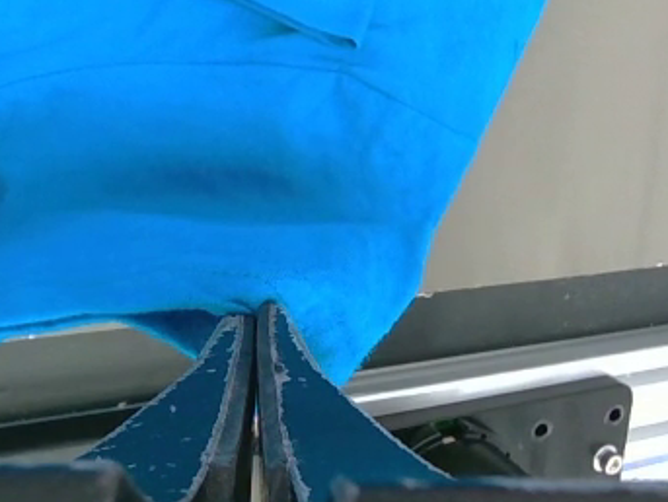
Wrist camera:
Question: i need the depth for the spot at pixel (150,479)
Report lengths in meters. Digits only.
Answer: 0.07

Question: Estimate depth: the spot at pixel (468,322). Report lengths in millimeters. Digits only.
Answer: 336

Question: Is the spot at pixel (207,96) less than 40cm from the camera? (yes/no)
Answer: yes

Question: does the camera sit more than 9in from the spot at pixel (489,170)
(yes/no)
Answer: yes

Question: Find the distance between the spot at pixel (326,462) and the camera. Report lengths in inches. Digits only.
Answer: 3

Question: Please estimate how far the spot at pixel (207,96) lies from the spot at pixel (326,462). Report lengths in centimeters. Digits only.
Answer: 17

